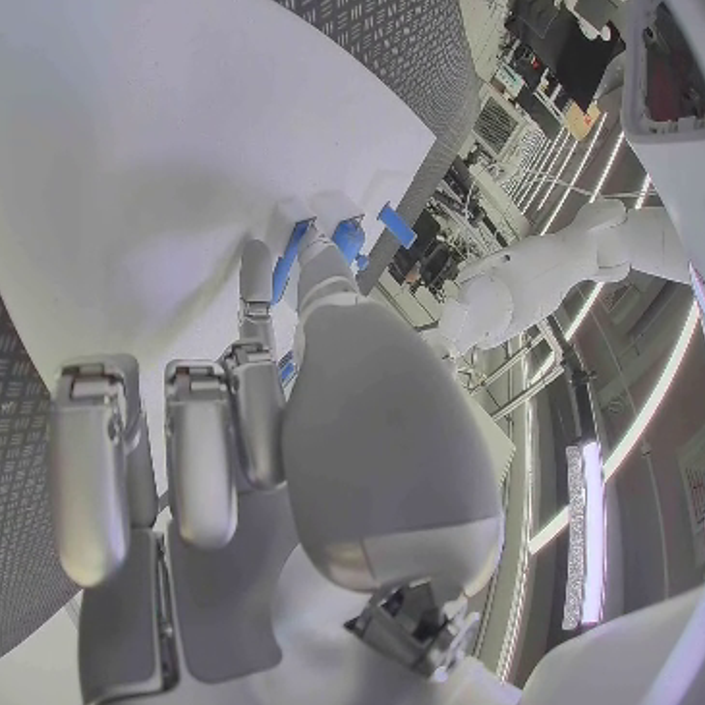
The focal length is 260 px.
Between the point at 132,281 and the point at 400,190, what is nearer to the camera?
the point at 132,281

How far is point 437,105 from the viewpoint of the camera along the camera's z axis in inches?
8.62

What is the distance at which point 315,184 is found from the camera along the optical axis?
13.1 centimetres

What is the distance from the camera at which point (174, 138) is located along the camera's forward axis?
2.02 inches

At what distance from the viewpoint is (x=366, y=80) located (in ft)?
0.35

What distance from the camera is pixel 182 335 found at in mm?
111

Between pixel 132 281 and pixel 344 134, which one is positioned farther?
pixel 344 134

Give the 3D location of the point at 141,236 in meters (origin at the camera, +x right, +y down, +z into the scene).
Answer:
(-0.066, -0.029, 0.060)

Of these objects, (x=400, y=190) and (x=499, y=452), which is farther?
(x=499, y=452)

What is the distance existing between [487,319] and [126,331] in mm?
418

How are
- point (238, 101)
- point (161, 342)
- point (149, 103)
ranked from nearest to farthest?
point (149, 103), point (238, 101), point (161, 342)

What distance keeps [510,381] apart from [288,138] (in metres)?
2.75

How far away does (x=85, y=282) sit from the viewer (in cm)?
4.9

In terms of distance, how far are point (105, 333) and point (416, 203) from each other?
1.725 ft

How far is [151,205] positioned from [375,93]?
13.1 centimetres

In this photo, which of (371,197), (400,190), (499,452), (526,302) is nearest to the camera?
(371,197)

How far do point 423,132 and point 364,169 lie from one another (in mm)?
124

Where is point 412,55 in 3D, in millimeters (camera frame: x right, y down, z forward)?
(47, -149, 122)

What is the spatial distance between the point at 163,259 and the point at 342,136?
0.11 meters

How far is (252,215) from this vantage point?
104mm

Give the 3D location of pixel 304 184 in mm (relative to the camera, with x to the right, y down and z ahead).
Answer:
(-23, -70, 122)

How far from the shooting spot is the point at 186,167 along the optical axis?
0.06 metres

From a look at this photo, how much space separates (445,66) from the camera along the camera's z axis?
0.17 metres
